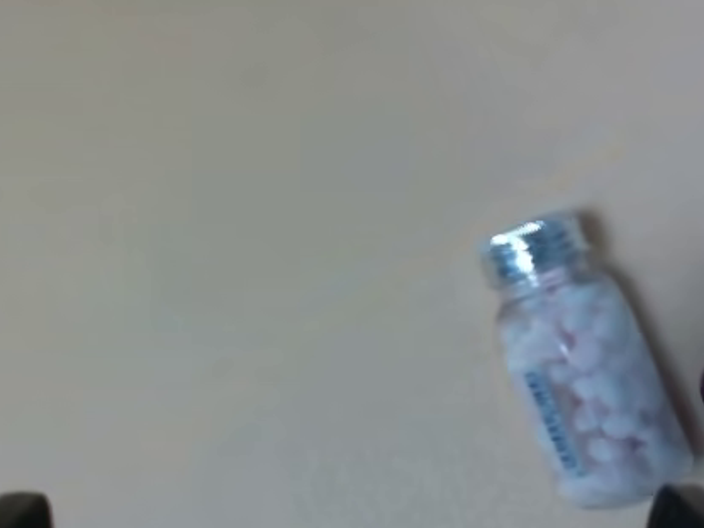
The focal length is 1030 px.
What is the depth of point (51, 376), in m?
0.350
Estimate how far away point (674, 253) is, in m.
0.305
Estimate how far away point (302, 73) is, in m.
0.330
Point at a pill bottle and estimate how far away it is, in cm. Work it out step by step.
Position in the image: (575, 362)
Edges: (515, 391), (644, 334)
Apparent size = √((644 - 515)² + (391 - 334)²) = 141 px
Actual size ≈ 4.0 cm
Depth = focal length · actual size / apparent size = 1030 · 4.0 / 141 = 29.2 cm
